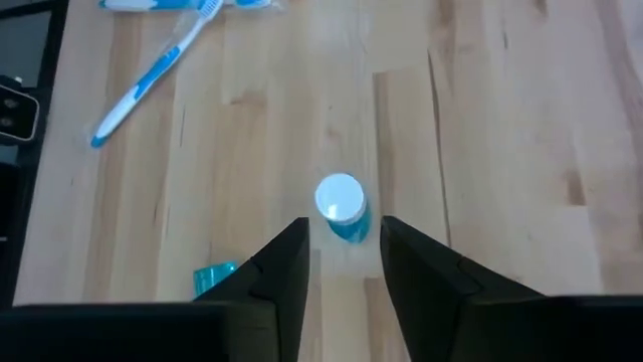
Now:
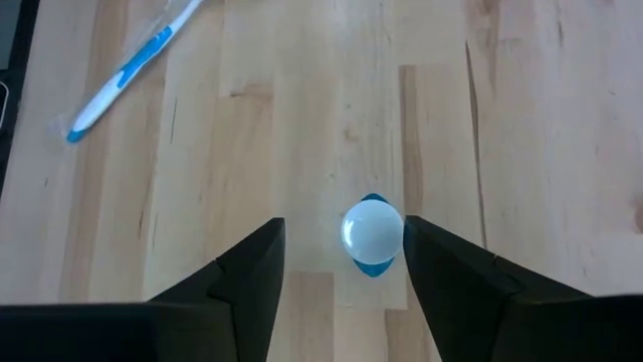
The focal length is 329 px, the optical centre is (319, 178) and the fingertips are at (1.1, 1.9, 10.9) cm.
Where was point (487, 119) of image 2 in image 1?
[447, 116]
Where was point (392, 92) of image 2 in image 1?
[367, 95]
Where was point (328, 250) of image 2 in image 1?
[315, 231]
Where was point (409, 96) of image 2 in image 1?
[381, 98]
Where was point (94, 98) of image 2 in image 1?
[114, 108]
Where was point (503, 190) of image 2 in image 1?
[461, 176]
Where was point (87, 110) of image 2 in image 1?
[108, 119]
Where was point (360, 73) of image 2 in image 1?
[340, 80]
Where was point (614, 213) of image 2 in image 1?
[549, 190]
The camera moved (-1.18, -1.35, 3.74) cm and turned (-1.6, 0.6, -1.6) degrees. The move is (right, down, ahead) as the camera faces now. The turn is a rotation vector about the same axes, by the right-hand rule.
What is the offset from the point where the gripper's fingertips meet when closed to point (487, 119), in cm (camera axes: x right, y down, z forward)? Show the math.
Match in image 1: (447, 116)
Lens distortion: small
With the camera's turn undone = (447, 116) rotated by (1.6, -0.6, 1.6) degrees = (446, 110)
Disparity in x = 446 - 487 = -41 px
Pixels from centre = 446 - 319 = 127 px
Depth = (focal length * move right - pixels from centre * move ahead) / disparity = (329 * (-1.18) - 127 * 3.74) / (-41) = (-388.22 - 474.98) / (-41) = -863.2 / (-41) = 21.1 cm
Right of the camera = (x - centre x) * depth / focal length = (487 - 319) * 21.1 / 329 = 10.8 cm
Down from the camera = (y - centre y) * depth / focal length = (119 - 178) * 21.1 / 329 = -3.8 cm
Offset = (right, down, depth) - fingertips = (10.8, -3.8, 21.1) - (1.1, 1.9, 10.9) = (9.7, -5.7, 10.2) cm
Would the fingertips close on that exact spot? no
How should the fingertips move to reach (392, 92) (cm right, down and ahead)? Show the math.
Match in image 1: (367, 95)
Lens distortion: small
With the camera's turn undone = (367, 95) rotated by (1.6, -0.6, 1.6) degrees = (366, 87)
Disparity in x = 366 - 392 = -26 px
Pixels from centre = 366 - 319 = 47 px
Depth = (focal length * move right - pixels from centre * move ahead) / disparity = (329 * (-1.18) - 47 * 3.74) / (-26) = (-388.22 - 175.78) / (-26) = -564 / (-26) = 21.7 cm
Right of the camera = (x - centre x) * depth / focal length = (392 - 319) * 21.7 / 329 = 4.8 cm
Down from the camera = (y - centre y) * depth / focal length = (92 - 178) * 21.7 / 329 = -5.7 cm
Offset = (right, down, depth) - fingertips = (4.8, -5.7, 21.7) - (1.1, 1.9, 10.9) = (3.7, -7.6, 10.8) cm
Would the fingertips close on that exact spot? no
